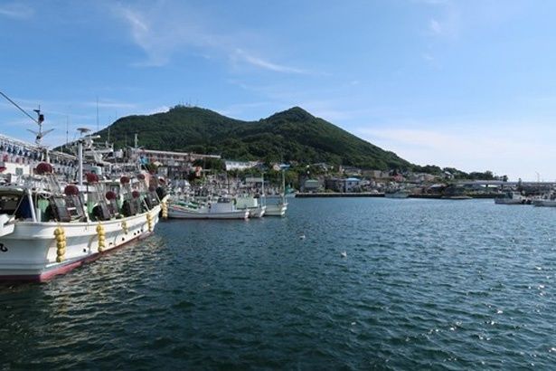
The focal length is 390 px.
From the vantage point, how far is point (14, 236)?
18.2 meters

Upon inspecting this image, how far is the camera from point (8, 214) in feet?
66.1

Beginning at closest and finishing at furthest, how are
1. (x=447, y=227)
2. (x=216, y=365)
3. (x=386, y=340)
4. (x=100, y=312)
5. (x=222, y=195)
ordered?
(x=216, y=365) → (x=386, y=340) → (x=100, y=312) → (x=447, y=227) → (x=222, y=195)

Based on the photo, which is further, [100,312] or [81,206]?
[81,206]

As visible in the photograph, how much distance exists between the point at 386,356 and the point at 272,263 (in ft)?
49.3

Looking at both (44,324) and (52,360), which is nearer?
(52,360)

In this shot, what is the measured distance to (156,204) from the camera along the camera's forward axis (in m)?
45.9

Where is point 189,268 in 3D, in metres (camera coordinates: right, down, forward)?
(-5.54, 5.18, 24.72)

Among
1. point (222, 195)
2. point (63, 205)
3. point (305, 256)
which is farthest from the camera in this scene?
point (222, 195)

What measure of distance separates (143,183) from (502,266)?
35632 millimetres

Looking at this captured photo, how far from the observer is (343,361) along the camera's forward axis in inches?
456

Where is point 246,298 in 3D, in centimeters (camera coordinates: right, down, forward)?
(-145, 517, 1816)

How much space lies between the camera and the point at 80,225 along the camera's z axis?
22469 millimetres

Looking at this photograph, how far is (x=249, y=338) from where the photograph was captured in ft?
43.5

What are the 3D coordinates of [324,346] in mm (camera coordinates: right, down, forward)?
(1485, 5167, 12719)

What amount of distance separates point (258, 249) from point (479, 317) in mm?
19697

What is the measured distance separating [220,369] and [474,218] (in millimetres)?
67124

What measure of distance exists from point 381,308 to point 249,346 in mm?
6781

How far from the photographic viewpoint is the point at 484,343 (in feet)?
43.1

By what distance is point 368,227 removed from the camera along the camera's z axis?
51031 mm

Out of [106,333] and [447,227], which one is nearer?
[106,333]

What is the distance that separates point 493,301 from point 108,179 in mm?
32802

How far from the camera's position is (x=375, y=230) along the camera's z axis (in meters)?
47.8
